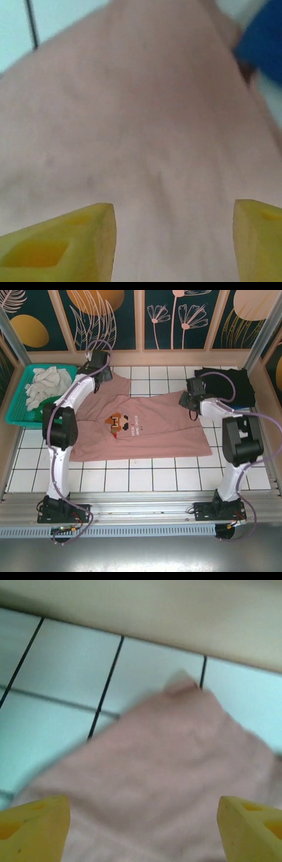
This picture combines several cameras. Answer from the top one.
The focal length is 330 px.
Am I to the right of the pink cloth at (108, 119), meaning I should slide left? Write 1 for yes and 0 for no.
1
